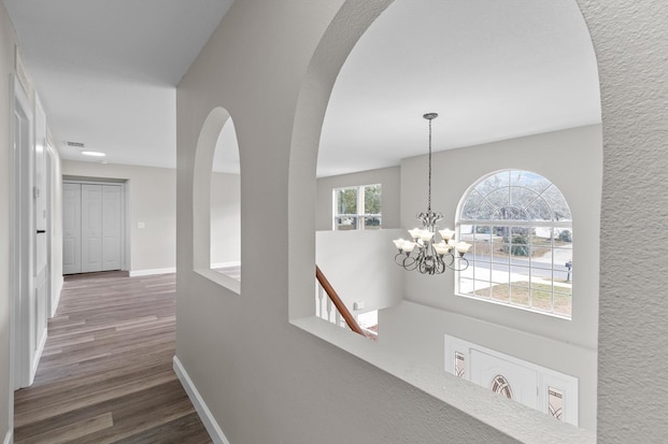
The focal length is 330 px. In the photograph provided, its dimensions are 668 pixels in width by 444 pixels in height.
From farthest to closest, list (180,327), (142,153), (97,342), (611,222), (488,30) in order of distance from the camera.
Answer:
(142,153) → (97,342) → (180,327) → (488,30) → (611,222)

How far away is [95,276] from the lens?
675 cm

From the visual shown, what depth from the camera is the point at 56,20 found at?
6.41 ft

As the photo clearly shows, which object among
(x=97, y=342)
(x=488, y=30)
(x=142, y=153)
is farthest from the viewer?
(x=142, y=153)

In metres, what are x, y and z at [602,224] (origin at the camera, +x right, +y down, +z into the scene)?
(0.40, 0.00, 0.49)

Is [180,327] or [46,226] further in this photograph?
[46,226]

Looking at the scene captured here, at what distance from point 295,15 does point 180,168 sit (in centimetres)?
189

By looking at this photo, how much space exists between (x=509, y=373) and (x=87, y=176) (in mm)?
8232

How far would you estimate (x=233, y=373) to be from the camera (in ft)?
5.77

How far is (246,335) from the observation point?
1.60 meters

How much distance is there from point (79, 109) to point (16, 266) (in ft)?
6.56

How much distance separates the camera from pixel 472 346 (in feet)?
15.8

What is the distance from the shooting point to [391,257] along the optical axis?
578 centimetres

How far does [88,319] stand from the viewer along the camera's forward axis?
163 inches

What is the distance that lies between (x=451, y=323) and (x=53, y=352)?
4955 millimetres

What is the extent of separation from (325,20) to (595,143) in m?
3.98

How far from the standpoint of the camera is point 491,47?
207cm

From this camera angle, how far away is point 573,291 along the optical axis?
3968 millimetres

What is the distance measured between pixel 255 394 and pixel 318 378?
0.61 metres

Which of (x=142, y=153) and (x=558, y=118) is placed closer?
(x=558, y=118)

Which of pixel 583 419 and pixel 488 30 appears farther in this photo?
pixel 583 419

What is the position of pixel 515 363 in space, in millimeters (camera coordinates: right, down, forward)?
(2454, 1915, 4385)

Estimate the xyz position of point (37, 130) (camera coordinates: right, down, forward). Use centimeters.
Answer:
(-265, -82, 296)
